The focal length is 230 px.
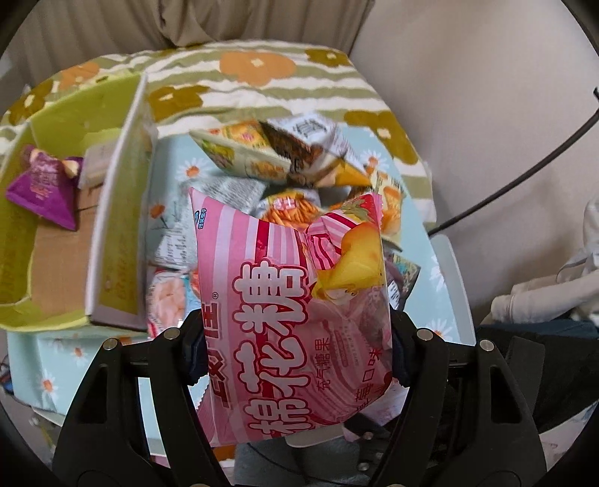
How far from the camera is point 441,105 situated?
0.644 m

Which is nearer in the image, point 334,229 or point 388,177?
point 334,229

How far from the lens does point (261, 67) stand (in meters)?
0.739

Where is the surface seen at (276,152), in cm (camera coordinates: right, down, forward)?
(-2.2, -8.3, 23.3)

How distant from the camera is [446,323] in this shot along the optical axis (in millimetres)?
278

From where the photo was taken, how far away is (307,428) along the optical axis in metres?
0.069

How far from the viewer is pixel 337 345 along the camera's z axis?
7.6 cm

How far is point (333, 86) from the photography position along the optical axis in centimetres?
78.2

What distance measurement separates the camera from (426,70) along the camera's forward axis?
64.9cm

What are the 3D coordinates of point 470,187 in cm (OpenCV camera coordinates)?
(58.5, -14.9, 61.2)

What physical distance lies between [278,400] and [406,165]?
0.768m

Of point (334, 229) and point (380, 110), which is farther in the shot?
point (380, 110)

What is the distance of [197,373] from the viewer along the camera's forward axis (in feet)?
0.218

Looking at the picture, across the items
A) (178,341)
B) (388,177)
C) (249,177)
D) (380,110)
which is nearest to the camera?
(178,341)

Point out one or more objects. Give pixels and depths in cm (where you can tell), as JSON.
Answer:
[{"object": "purple snack bag", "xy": [44, 187]}, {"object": "cable", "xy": [529, 174]}, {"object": "pink striped marshmallow bag", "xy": [283, 299], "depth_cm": 7.8}, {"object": "green cardboard box", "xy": [112, 232], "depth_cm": 15.7}]

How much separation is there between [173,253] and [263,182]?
0.416ft

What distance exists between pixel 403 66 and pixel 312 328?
112.6cm

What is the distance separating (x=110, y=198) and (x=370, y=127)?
0.779 metres
